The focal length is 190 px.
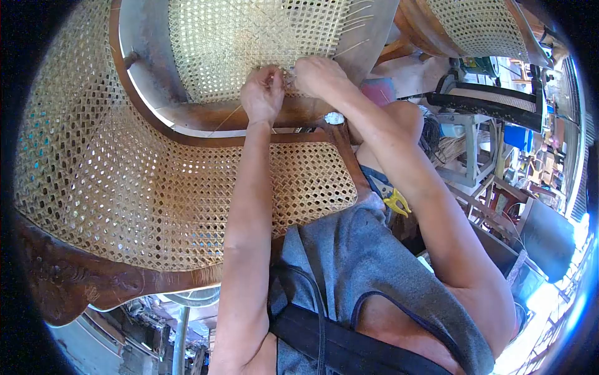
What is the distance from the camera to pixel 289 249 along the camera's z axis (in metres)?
0.294

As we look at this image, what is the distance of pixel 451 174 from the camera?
95.0 cm

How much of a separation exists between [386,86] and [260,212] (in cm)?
93.3

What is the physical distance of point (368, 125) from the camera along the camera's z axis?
278 mm

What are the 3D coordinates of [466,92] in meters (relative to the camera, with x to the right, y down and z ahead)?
(0.985, -0.590, 0.758)

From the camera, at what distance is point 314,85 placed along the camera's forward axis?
0.925 feet

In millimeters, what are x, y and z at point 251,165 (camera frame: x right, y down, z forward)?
(-92, -38, 308)

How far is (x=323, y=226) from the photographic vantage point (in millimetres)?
335

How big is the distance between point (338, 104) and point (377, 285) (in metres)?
0.271

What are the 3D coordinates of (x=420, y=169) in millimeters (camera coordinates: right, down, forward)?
(178, -29, 263)

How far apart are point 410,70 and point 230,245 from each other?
120.9cm

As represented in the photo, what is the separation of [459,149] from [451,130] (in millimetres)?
300

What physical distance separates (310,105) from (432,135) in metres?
0.755

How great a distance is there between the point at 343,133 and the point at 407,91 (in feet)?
2.321

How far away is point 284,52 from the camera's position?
0.311m

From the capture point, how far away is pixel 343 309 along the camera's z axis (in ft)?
0.659

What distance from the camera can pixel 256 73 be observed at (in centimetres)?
30.5

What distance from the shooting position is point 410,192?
0.286 metres
